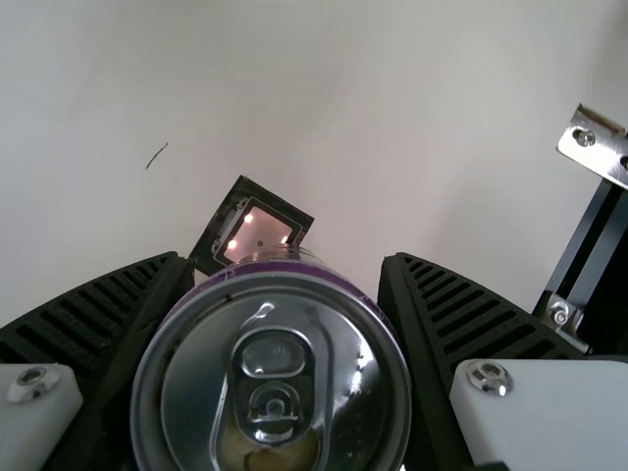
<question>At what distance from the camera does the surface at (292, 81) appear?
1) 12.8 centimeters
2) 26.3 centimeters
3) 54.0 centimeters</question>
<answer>2</answer>
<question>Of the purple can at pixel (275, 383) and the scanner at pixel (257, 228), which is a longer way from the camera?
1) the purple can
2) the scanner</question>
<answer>2</answer>
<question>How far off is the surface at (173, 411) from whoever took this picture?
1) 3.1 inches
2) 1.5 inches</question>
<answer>1</answer>
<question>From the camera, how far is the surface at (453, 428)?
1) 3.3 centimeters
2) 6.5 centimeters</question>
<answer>2</answer>
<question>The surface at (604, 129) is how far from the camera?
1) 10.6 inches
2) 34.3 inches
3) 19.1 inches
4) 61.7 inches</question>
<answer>1</answer>
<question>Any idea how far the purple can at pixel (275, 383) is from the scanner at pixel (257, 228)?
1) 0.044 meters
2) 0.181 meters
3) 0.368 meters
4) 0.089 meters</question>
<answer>2</answer>
